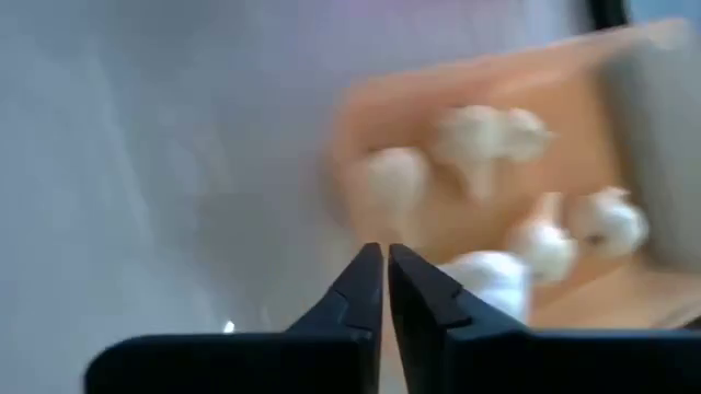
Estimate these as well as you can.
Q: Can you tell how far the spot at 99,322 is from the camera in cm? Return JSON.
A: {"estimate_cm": 18.1}
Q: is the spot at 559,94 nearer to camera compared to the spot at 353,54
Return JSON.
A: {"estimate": false}
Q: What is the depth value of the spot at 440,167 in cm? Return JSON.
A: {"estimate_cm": 24.5}
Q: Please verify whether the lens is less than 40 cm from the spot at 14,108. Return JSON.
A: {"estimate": true}
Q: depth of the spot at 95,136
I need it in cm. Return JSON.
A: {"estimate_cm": 18.4}
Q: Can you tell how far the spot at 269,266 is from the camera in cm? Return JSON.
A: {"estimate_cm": 20.9}
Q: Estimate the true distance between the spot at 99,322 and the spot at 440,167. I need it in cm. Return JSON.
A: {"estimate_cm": 21.8}
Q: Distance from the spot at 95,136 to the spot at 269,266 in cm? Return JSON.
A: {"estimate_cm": 11.5}
